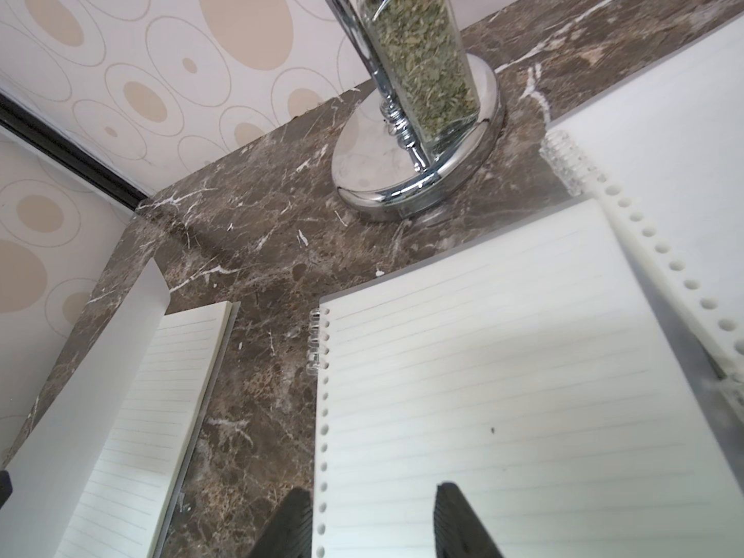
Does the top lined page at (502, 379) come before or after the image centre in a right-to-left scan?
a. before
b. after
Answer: a.
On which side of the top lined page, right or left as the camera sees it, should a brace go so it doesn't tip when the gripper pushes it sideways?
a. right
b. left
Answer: a.
